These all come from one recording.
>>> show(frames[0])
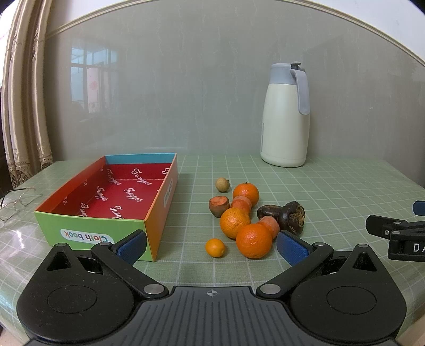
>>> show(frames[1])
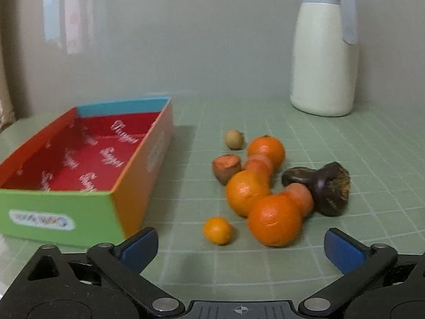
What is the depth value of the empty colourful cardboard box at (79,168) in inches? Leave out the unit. 11.7
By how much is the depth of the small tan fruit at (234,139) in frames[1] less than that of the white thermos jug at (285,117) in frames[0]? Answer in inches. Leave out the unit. 4.3
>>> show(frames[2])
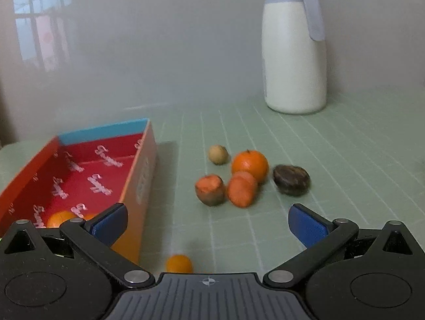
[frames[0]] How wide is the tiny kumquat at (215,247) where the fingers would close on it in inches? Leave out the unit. 1.0
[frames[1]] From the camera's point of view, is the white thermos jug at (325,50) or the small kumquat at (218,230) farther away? white thermos jug
